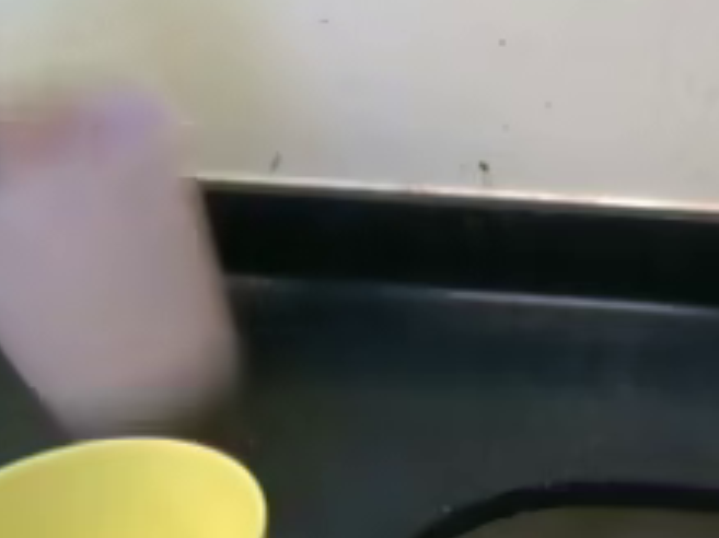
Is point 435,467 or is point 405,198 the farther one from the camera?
point 405,198

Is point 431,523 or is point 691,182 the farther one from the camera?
point 691,182

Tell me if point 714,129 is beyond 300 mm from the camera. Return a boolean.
true

